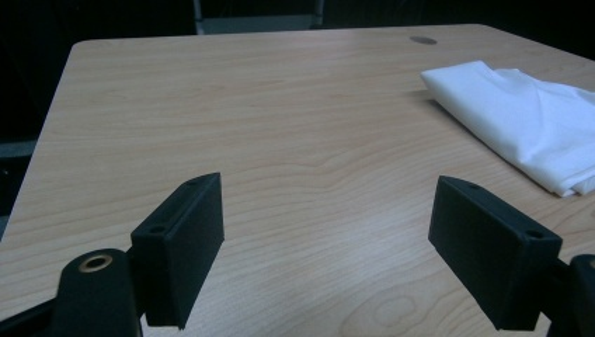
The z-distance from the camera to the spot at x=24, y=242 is 17 centimetres.
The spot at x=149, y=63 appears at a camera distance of 38 centimetres.
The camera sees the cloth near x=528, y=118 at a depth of 28 centimetres.
